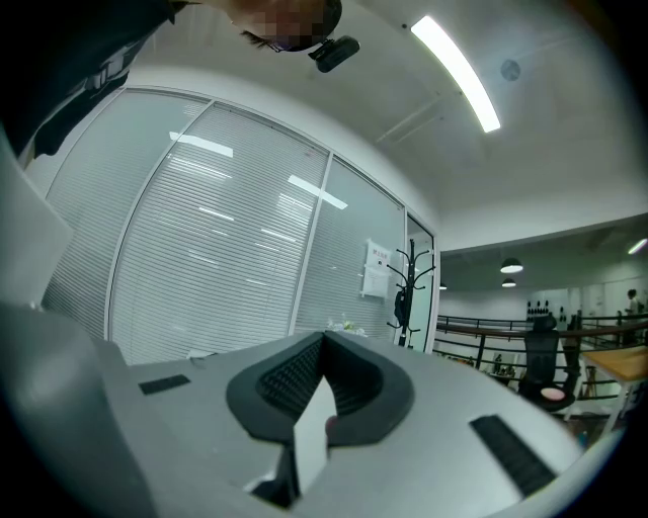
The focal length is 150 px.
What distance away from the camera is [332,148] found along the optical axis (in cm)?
138.9

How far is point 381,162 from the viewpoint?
1863 mm

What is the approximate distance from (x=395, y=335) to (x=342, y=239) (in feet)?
3.568

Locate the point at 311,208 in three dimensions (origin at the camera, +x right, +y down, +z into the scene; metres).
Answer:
(-0.106, -0.359, 1.133)

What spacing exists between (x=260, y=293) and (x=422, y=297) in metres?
2.054

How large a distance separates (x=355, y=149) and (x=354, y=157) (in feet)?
0.606

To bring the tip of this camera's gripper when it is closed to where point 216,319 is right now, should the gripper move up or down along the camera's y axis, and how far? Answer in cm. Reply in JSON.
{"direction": "down", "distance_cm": 28.4}

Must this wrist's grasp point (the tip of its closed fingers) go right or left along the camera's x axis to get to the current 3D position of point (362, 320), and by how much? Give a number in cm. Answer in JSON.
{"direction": "right", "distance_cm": 31.6}

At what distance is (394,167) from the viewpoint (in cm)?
203.8

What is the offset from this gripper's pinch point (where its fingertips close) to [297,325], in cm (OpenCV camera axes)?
(-16.9, 38.4, 79.7)

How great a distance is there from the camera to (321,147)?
50.88 inches

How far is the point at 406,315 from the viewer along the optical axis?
1.030m

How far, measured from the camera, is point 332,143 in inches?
55.96

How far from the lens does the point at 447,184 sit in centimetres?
208.2

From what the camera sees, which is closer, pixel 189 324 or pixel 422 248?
pixel 189 324

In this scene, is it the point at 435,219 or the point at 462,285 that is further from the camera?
the point at 462,285

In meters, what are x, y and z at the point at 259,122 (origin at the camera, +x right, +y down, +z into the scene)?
(-0.569, -1.159, 1.019)

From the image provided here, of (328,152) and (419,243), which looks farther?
(419,243)

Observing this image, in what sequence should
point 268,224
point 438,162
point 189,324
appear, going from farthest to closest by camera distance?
point 438,162
point 268,224
point 189,324

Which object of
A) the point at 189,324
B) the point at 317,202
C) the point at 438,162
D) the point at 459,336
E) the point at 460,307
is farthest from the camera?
the point at 460,307

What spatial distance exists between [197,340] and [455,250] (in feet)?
9.801

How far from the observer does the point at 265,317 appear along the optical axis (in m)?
0.816

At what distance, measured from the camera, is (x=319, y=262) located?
1.082 metres

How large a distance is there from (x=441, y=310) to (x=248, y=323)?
454.3cm

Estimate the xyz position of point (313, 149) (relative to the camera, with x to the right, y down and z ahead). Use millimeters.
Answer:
(-112, -1014, 1277)

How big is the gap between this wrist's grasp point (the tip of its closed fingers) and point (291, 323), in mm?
867

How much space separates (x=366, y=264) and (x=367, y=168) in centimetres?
115.2
